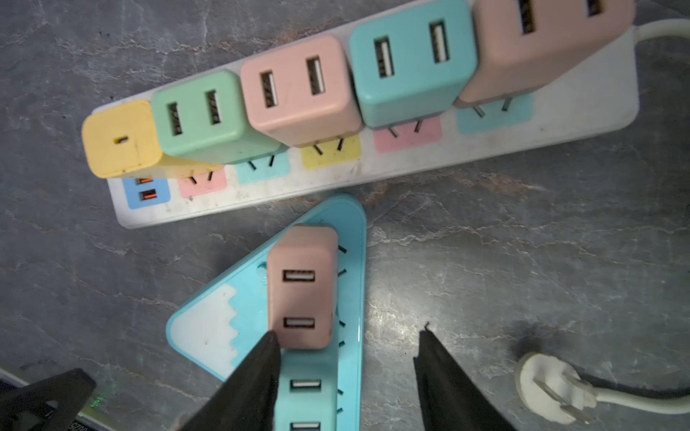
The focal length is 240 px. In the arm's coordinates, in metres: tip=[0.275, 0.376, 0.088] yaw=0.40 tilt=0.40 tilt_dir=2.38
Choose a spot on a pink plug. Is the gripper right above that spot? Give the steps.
Pink plug: at (303, 287)
Where the gripper would land: (359, 298)
Offset right in the picture ≈ -0.018 m
Offset up in the picture ≈ 0.022 m
Picture right, in the arm's axes = (cos(yaw), sin(yaw)) = (cos(0.40), sin(0.40)) = (0.921, 0.389)
Picture up, in the arm's axes = (-sin(yaw), cos(yaw)) = (-0.389, 0.921)
Move = offset right × picture right + offset up × picture up = -0.018 × (0.921, 0.389) + 0.022 × (-0.389, 0.921) = (-0.025, 0.013) m
Target = tip + move = (0.275, 0.376) + (-0.025, 0.013) = (0.250, 0.389) m
Length of the move = √((-0.025)² + 0.013²) = 0.028 m
Lined up (within 0.02 m)? 0.028 ≥ 0.02, so no
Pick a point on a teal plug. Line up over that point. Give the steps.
Teal plug: at (306, 392)
Where the gripper would land: (359, 298)
Offset right in the picture ≈ -0.017 m
Offset up in the picture ≈ -0.019 m
Picture right, in the arm's axes = (cos(yaw), sin(yaw)) = (cos(0.40), sin(0.40)) = (0.921, 0.389)
Picture up, in the arm's axes = (-sin(yaw), cos(yaw)) = (-0.389, 0.921)
Move = offset right × picture right + offset up × picture up = -0.017 × (0.921, 0.389) + (-0.019) × (-0.389, 0.921) = (-0.008, -0.024) m
Target = tip + move = (0.275, 0.376) + (-0.008, -0.024) = (0.267, 0.352) m
Length of the move = √((-0.008)² + (-0.024)²) = 0.025 m
Already lined up (within 0.02 m)? 0.025 ≥ 0.02, so no
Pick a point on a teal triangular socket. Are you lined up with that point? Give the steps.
Teal triangular socket: at (347, 261)
Where the gripper would land: (359, 298)
Offset right in the picture ≈ -0.007 m
Offset up in the picture ≈ 0.021 m
Picture right, in the arm's axes = (cos(yaw), sin(yaw)) = (cos(0.40), sin(0.40)) = (0.921, 0.389)
Picture up, in the arm's axes = (-sin(yaw), cos(yaw)) = (-0.389, 0.921)
Move = offset right × picture right + offset up × picture up = -0.007 × (0.921, 0.389) + 0.021 × (-0.389, 0.921) = (-0.015, 0.017) m
Target = tip + move = (0.275, 0.376) + (-0.015, 0.017) = (0.260, 0.393) m
Length of the move = √((-0.015)² + 0.017²) = 0.023 m
Lined up (within 0.02 m)? 0.023 ≥ 0.02, so no
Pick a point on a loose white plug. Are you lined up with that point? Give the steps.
Loose white plug: at (549, 388)
Where the gripper would land: (359, 298)
Offset right in the picture ≈ 0.104 m
Offset up in the picture ≈ -0.043 m
Picture right, in the arm's axes = (cos(yaw), sin(yaw)) = (cos(0.40), sin(0.40)) = (0.921, 0.389)
Picture up, in the arm's axes = (-sin(yaw), cos(yaw)) = (-0.389, 0.921)
Move = offset right × picture right + offset up × picture up = 0.104 × (0.921, 0.389) + (-0.043) × (-0.389, 0.921) = (0.113, 0.001) m
Target = tip + move = (0.275, 0.376) + (0.113, 0.001) = (0.388, 0.377) m
Length of the move = √(0.113² + 0.001²) = 0.113 m
Lined up (within 0.02 m)? 0.113 ≥ 0.02, so no
